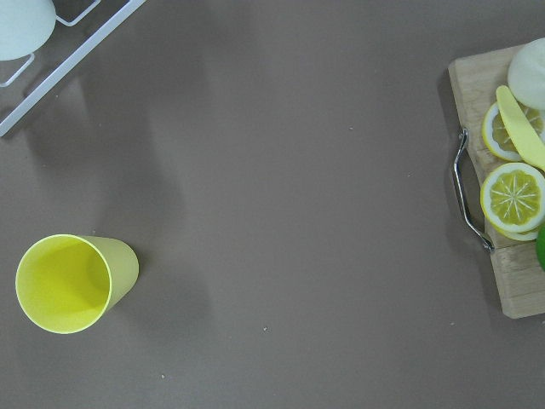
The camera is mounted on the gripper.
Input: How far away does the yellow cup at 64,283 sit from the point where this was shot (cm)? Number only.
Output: 34.9
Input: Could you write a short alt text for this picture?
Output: A top-down view of a grey surface with a yellow cup at left, part of a white rack in the top left corner, and a wooden board with lemon slices at right.
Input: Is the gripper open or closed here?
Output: Can't tell; no gripper is visible.
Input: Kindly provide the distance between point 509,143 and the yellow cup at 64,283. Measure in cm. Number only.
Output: 40.9
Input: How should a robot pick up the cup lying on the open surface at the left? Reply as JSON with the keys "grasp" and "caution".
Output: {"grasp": "pinch the wall at the rim, or close around the sides", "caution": "grip gently, in case the thin wall flexes or the cup slides"}
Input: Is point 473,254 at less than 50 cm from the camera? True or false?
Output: true
